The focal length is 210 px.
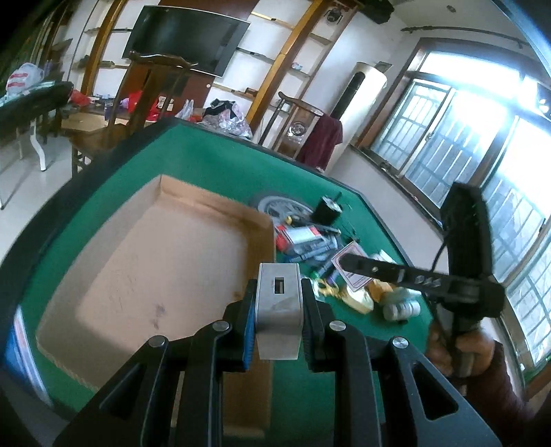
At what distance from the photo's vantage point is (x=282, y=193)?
51.4cm

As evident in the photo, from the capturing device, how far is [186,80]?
1561mm

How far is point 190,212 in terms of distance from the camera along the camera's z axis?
11.98 inches

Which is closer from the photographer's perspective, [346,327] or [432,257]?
[346,327]

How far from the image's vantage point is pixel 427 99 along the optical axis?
4.396ft

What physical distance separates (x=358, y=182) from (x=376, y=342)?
1.981 meters

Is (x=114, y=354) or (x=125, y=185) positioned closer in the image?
(x=114, y=354)

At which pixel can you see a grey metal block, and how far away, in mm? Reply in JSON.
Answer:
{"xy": [278, 309], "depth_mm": 89}

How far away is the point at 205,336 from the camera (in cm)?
6.8

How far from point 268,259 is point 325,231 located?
8.84 inches

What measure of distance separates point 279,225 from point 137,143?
384 millimetres

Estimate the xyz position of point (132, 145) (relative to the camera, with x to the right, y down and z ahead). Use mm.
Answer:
(-327, -201, 372)

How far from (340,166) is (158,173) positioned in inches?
81.37

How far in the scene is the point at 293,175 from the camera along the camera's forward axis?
0.656 m

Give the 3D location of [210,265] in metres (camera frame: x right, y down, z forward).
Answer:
(-0.082, 0.040, 0.254)

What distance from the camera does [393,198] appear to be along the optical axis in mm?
1442

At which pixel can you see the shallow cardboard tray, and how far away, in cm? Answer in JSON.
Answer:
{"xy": [155, 268], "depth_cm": 21.2}

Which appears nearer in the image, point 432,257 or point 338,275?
point 338,275

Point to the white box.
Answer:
[352,277]

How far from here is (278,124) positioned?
6.458 feet
